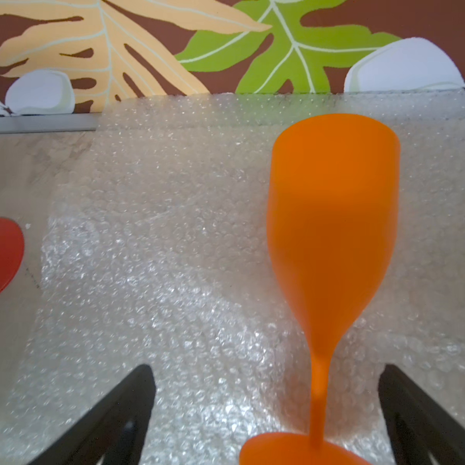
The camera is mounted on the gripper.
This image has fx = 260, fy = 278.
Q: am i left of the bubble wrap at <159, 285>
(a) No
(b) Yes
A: a
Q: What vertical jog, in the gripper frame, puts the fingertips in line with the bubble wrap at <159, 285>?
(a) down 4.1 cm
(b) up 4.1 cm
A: a
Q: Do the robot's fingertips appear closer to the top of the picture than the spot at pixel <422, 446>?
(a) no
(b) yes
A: b
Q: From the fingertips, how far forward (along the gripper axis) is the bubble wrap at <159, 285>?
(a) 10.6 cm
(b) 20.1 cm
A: a
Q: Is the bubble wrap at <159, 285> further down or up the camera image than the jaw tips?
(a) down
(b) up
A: b
